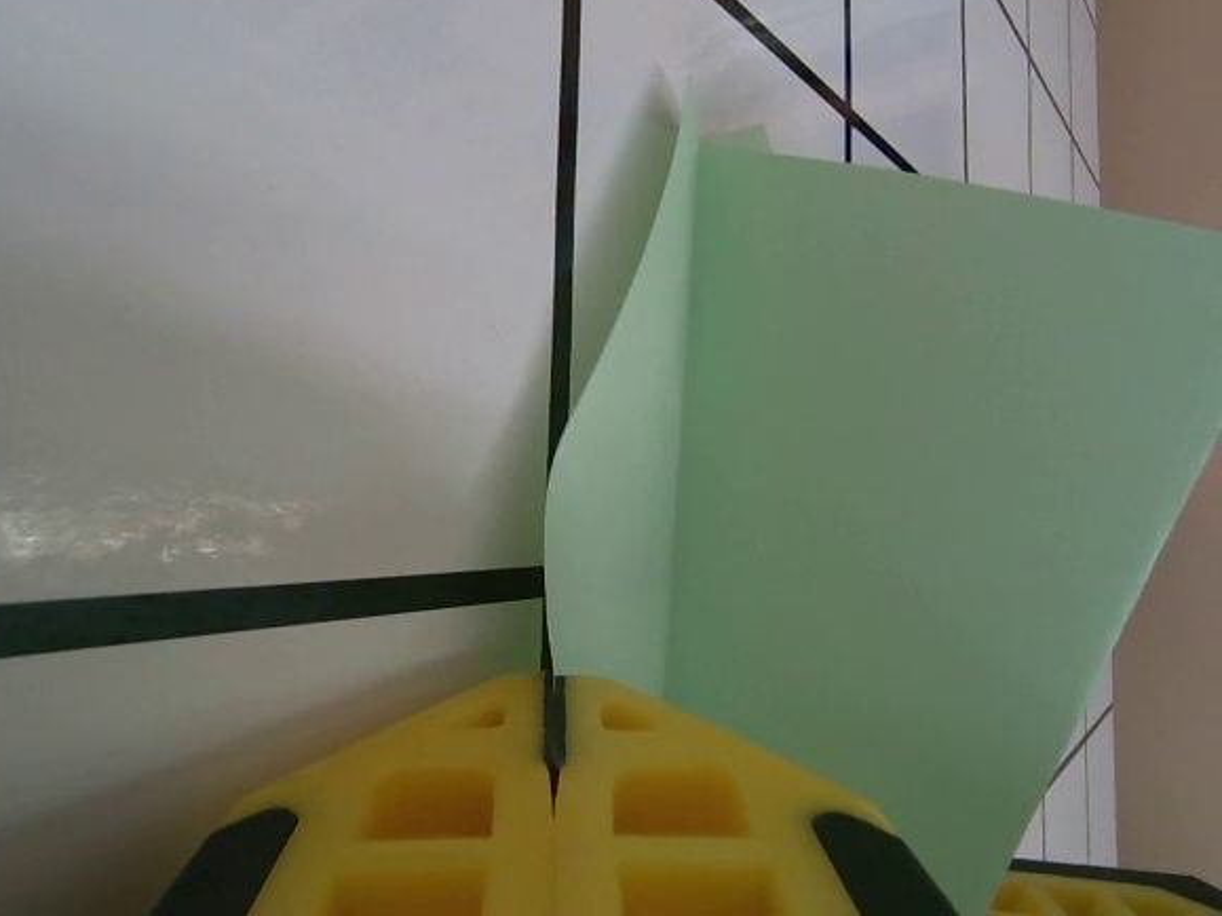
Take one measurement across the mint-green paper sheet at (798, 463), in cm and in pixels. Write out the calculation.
Real size ≈ 7.4 cm
Edge pixels: (588, 384), (1139, 592)
Size in pixels = √((1139 − 588)² + (592 − 384)²) = 589 px
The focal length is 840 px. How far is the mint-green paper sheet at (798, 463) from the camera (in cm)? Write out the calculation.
Depth = focal length × real size / size in pixels = 840 × 7.4 / 589 = 10.6 cm
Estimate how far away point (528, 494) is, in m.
0.106
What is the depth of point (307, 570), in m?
0.081
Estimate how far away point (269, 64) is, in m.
0.080
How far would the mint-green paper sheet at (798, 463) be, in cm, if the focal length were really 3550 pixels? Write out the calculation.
Depth = focal length × real size / size in pixels = 3550 × 7.4 / 589 = 44.6 cm
